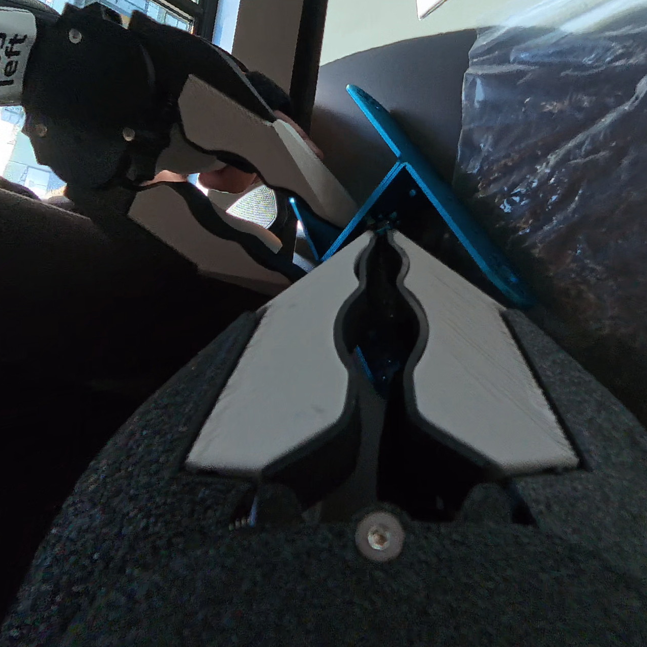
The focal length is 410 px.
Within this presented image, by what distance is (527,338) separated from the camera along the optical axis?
82mm

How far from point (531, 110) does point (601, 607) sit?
0.446 ft

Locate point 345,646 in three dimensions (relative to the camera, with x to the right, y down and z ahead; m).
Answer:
(0.003, 0.033, 0.047)

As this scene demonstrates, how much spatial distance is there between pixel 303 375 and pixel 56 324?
0.197 metres

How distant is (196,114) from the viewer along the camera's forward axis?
0.172 meters

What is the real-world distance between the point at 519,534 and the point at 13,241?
0.257 metres

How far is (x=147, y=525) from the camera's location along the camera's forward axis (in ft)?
0.212

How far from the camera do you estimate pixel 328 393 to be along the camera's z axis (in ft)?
0.255

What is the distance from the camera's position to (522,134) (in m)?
0.125

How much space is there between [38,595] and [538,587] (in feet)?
0.196

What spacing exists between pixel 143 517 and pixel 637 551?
67 millimetres

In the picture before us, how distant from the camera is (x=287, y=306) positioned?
0.099 m

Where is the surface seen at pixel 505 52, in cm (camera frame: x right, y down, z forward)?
(6.8, -10.1, 13.2)

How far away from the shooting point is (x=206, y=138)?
0.174 meters

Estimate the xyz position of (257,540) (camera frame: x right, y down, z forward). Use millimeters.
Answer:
(-7, 26, 57)

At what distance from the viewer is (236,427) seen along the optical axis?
0.075m

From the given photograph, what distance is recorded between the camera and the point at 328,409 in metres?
0.075
